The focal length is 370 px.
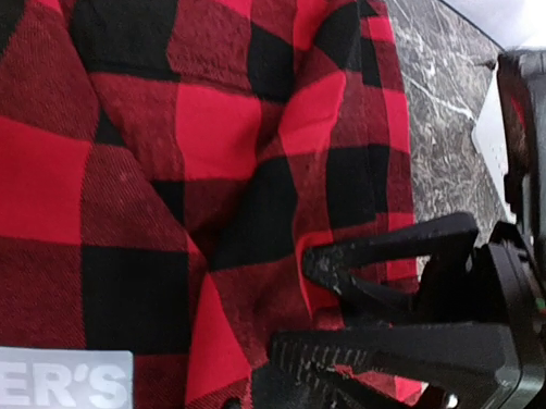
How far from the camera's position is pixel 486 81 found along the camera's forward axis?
37.7cm

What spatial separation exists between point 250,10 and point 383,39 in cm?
10.4

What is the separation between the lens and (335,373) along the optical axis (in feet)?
0.407

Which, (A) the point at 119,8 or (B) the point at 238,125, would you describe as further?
(B) the point at 238,125

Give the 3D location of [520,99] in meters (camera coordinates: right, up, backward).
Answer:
(0.074, 0.032, -0.092)

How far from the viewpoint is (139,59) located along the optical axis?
0.406 feet

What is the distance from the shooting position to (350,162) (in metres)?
0.179

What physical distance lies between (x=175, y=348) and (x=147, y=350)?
1.0 centimetres

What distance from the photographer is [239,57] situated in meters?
0.151

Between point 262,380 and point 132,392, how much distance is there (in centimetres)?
4.6

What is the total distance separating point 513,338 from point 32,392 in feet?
0.488

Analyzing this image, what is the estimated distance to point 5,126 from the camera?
0.090 meters

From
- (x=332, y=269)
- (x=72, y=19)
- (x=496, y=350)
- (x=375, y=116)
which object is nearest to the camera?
(x=496, y=350)

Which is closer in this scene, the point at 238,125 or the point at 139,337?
the point at 139,337

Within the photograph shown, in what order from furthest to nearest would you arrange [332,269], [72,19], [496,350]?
[332,269] → [72,19] → [496,350]

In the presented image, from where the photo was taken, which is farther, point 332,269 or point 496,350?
point 332,269

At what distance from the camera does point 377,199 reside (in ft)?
0.626

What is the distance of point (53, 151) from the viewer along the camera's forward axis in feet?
0.330

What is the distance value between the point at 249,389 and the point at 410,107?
220 millimetres

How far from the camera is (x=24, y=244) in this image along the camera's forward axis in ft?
0.311

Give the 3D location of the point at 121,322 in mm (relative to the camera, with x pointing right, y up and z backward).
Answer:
(-49, -38, -110)

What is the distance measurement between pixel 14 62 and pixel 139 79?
0.046m

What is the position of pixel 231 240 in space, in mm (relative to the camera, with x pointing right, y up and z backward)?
(-15, -13, -133)
